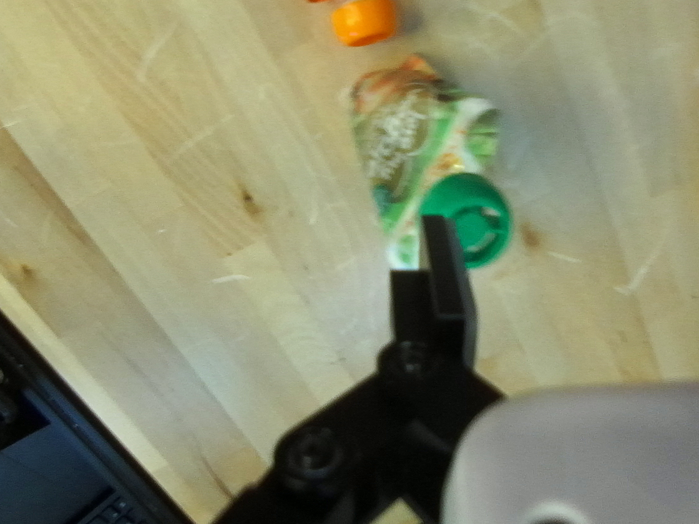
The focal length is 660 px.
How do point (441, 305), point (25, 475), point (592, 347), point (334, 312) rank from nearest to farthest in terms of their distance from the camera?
point (441, 305)
point (334, 312)
point (592, 347)
point (25, 475)

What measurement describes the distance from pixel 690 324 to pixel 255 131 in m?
0.328

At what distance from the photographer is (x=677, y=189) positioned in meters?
0.403

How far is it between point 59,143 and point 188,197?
0.237 ft

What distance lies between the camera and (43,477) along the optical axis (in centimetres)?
71.7

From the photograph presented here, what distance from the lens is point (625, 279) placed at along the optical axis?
43.2 centimetres

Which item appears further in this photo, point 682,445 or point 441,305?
point 441,305

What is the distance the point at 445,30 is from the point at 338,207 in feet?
0.381

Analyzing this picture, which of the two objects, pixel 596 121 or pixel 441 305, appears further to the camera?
pixel 596 121

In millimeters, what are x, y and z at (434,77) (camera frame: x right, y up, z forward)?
(41, 89, 308)

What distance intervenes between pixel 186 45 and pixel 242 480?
30.5 cm

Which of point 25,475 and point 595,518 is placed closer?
point 595,518

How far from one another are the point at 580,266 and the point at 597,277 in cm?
1.6

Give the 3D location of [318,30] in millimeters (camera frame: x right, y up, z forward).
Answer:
(-16, 121, 338)

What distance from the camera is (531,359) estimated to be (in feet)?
1.491

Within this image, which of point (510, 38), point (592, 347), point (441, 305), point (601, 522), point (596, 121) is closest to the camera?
point (601, 522)

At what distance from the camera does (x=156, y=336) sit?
1.364 feet

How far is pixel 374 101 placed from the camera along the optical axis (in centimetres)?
30.0

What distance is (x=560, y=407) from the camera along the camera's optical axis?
0.091 m

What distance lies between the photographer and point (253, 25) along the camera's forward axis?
33.4cm

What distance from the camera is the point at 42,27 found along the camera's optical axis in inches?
12.81

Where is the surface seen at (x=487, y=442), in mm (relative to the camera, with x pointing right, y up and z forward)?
(18, -24, 87)

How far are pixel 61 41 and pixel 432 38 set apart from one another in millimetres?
190
